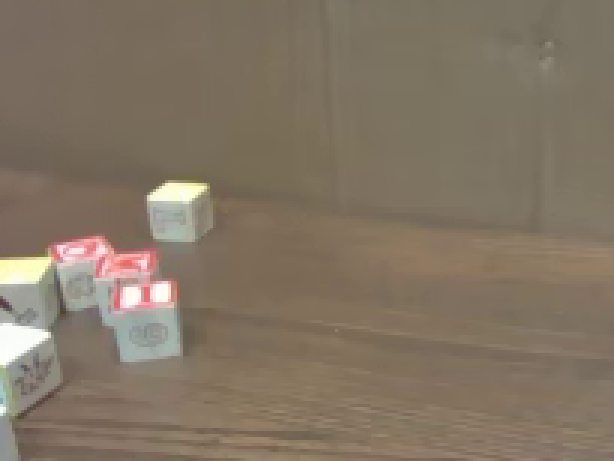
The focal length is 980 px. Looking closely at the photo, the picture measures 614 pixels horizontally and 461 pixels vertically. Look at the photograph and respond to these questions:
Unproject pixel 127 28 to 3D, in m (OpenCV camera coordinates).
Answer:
(-0.119, -0.141, 0.739)

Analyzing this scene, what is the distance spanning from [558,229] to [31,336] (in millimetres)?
321

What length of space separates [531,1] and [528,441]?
0.285 m

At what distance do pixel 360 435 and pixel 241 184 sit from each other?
332 millimetres

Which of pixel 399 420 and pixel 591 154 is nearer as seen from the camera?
pixel 399 420

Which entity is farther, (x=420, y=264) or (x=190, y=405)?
(x=420, y=264)

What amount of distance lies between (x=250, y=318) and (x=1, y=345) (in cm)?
12.6

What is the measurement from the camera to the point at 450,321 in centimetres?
53.3

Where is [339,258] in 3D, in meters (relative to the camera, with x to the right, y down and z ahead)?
(0.023, 0.018, 0.622)

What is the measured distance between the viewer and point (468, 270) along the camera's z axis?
593 millimetres

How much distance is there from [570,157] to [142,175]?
0.337m

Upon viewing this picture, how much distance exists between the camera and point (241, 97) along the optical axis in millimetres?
713

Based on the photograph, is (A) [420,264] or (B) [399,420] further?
(A) [420,264]

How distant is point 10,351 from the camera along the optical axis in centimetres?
48.4

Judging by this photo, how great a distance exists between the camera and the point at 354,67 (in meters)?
0.659

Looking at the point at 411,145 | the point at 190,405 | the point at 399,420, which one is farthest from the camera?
the point at 411,145

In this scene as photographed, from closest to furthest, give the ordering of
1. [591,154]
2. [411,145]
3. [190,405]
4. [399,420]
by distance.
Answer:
[399,420]
[190,405]
[591,154]
[411,145]

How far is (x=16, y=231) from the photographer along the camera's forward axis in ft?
2.306

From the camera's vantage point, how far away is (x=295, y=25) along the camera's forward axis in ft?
2.193

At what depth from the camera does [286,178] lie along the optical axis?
2.366 feet

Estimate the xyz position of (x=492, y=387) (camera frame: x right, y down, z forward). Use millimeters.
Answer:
(90, 77, 467)

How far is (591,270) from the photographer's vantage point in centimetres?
57.8

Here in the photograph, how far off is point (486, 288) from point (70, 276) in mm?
228
